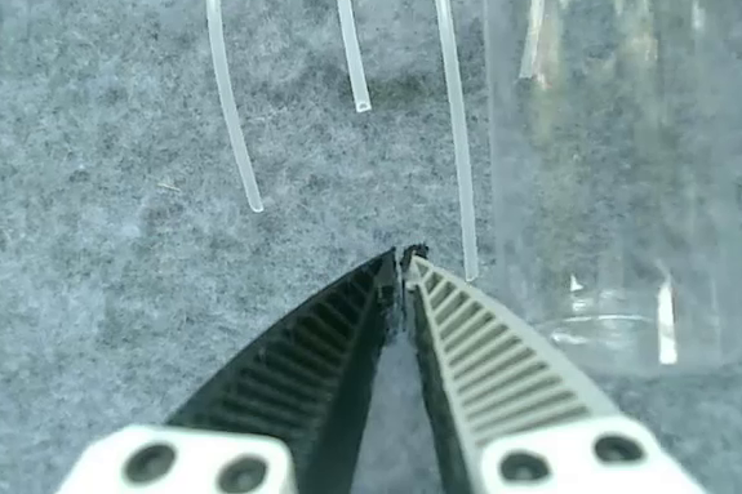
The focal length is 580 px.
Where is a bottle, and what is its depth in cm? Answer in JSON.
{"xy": [621, 261], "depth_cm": 12.4}
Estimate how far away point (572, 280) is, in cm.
12.6
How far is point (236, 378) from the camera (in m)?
0.092
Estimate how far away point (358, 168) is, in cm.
13.6
